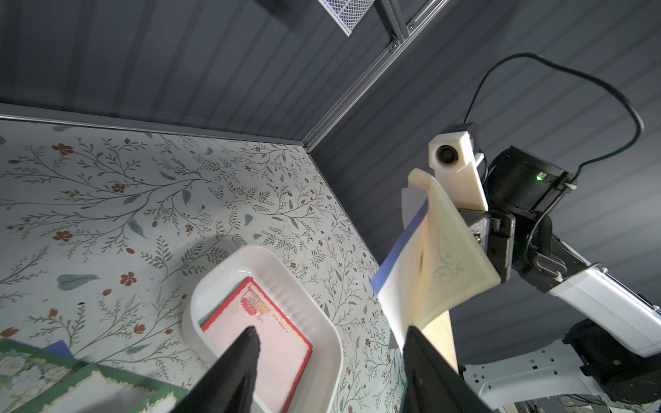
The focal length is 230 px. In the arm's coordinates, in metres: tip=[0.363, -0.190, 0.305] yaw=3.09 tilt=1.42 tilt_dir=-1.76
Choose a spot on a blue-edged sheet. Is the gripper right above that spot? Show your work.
Blue-edged sheet: pixel (398, 283)
Spot straight below the gripper: below the picture
Offset right in the picture ≈ 0.046 m
Offset up in the picture ≈ 0.039 m
Picture right, in the arm's axes = (cos(yaw), sin(yaw)) = (cos(3.09), sin(3.09)) = (-0.999, 0.052)
Picture up, in the arm's axes = (-sin(yaw), cos(yaw)) = (-0.052, -0.999)
Move = offset right × picture right + offset up × picture up = 0.046 × (-0.999, 0.052) + 0.039 × (-0.052, -0.999) = (-0.048, -0.037) m
Target = tip + move = (0.363, -0.190) + (-0.048, -0.037) = (0.315, -0.227) m
Distance to move = √((-0.048)² + (-0.037)²) = 0.061 m
Lined up (within 0.02 m)? 0.061 ≥ 0.02, so no
